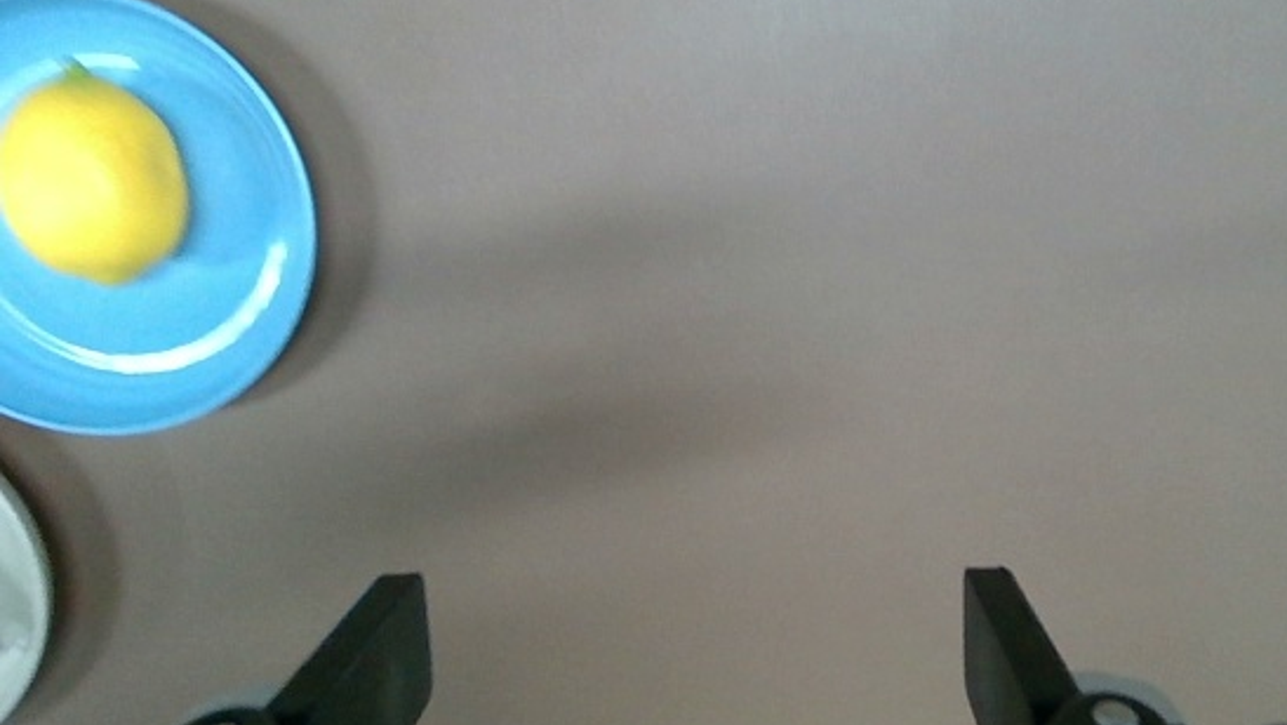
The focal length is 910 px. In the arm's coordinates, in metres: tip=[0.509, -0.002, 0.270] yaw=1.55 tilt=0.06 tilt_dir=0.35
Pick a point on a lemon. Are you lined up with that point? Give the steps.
Lemon: pixel (90, 165)
Spot straight below the gripper: (716, 274)
Offset right in the picture ≈ -0.245 m
Offset up in the picture ≈ 0.062 m
Picture right, in the arm's axes = (cos(yaw), sin(yaw)) = (cos(1.55), sin(1.55)) = (0.021, 1.000)
Picture up, in the arm's axes = (-sin(yaw), cos(yaw)) = (-1.000, 0.021)
Move = offset right · picture right + offset up · picture up = -0.245 · (0.021, 1.000) + 0.062 · (-1.000, 0.021) = (-0.067, -0.244) m
New position = tip + move = (0.509, -0.002) + (-0.067, -0.244) = (0.442, -0.246) m
Length of the move = √((-0.067)² + (-0.244)²) = 0.253 m
Lined up (within 0.02 m)? 0.253 ≥ 0.02, so no
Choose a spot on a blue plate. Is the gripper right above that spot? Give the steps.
Blue plate: pixel (132, 358)
Spot straight below the gripper: (716, 274)
Offset right in the picture ≈ -0.274 m
Offset up in the picture ≈ -0.033 m
Picture right, in the arm's axes = (cos(yaw), sin(yaw)) = (cos(1.55), sin(1.55)) = (0.021, 1.000)
Picture up, in the arm's axes = (-sin(yaw), cos(yaw)) = (-1.000, 0.021)
Move = offset right · picture right + offset up · picture up = -0.274 · (0.021, 1.000) + (-0.033) · (-1.000, 0.021) = (0.027, -0.275) m
New position = tip + move = (0.509, -0.002) + (0.027, -0.275) = (0.536, -0.277) m
Length of the move = √(0.027² + (-0.275)²) = 0.276 m
Lined up (within 0.02 m)? 0.276 ≥ 0.02, so no
